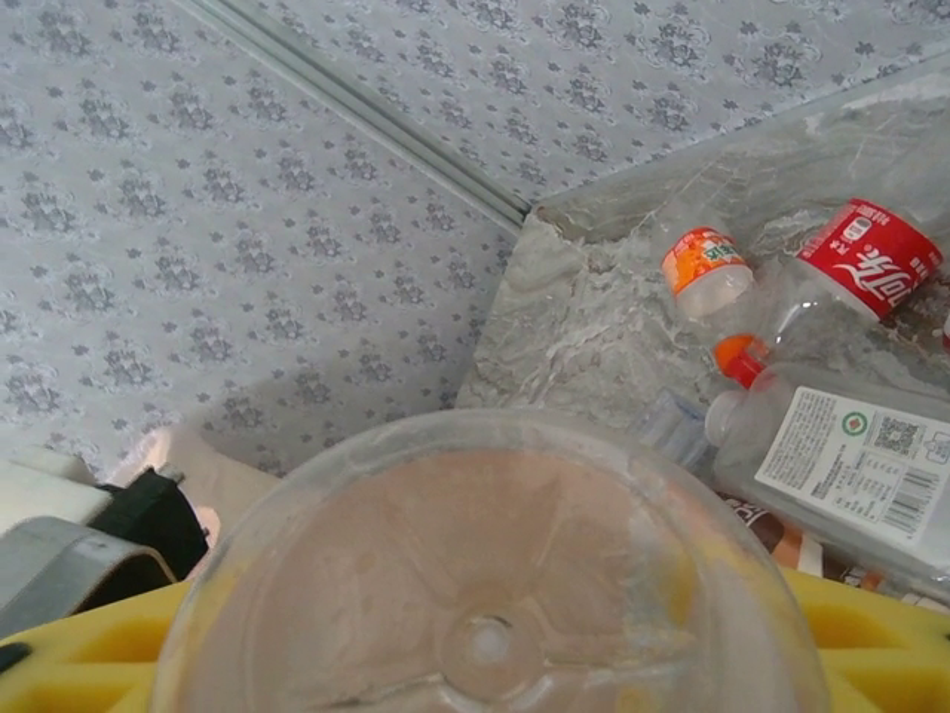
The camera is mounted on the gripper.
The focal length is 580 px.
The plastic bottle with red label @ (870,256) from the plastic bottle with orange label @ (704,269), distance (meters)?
Just about 0.119 m.
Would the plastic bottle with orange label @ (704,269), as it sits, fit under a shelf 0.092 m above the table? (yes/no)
yes
